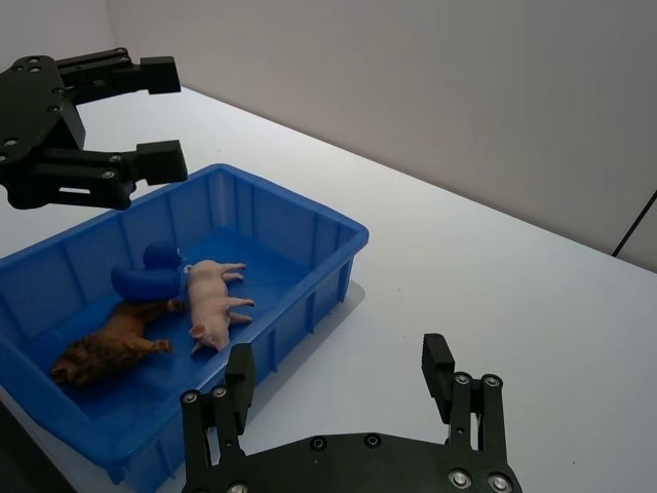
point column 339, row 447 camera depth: 4.5 in
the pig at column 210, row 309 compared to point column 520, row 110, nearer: the pig at column 210, row 309
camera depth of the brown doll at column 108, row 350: 10.5 in
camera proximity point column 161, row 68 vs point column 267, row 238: point column 161, row 68
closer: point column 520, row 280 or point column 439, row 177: point column 520, row 280
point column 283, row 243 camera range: 15.7 in
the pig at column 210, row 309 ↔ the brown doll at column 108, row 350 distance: 2.9 in
